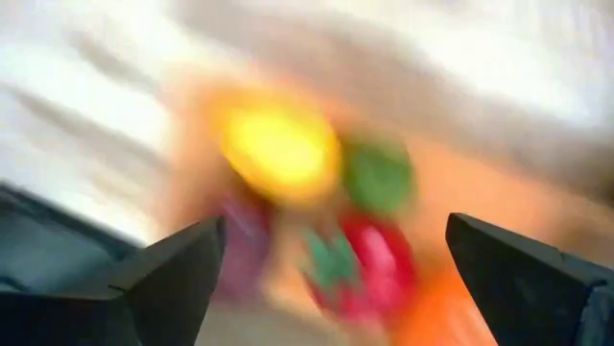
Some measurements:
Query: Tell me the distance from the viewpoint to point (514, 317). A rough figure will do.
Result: It's about 3in away.
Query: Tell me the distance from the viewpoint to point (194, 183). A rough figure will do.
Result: It's about 9in away.
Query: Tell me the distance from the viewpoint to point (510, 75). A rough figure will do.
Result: It's about 7in away.
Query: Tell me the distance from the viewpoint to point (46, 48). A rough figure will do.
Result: It's about 8in away.
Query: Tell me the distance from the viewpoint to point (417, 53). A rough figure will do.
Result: It's about 7in away.
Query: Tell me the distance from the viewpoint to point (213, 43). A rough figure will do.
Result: It's about 8in away.
